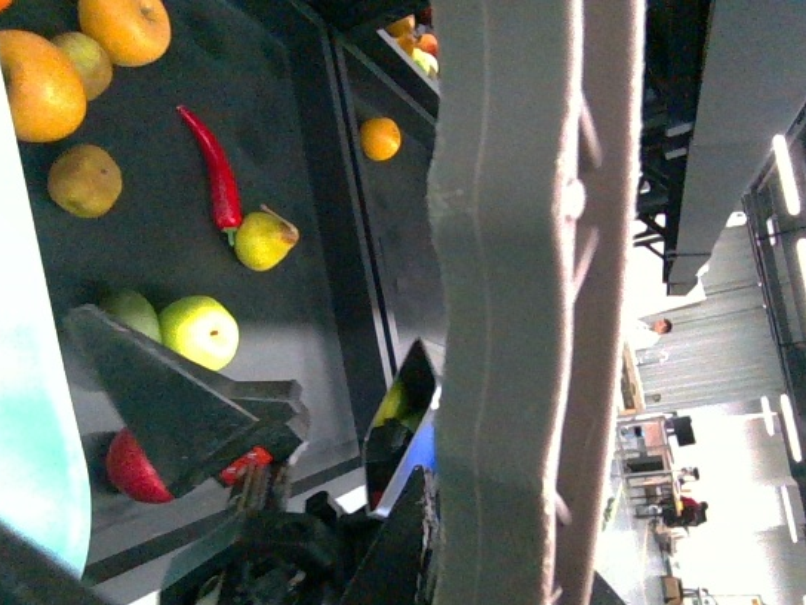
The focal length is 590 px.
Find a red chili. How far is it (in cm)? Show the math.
Location: (212, 156)
Edges: (197, 118), (234, 231)
Apparent size = √((234 - 197)² + (231 - 118)²) = 119 px
Physical size ≈ 13.7 cm
Distance = focal length × physical size / apparent size = 590 × 13.7 / 119 = 67.9 cm
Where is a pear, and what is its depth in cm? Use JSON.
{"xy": [267, 239], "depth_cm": 71.5}
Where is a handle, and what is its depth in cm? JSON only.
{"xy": [519, 341], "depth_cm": 5.2}
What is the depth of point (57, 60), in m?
0.466
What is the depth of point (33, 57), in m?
0.453
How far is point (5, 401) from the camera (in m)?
0.188
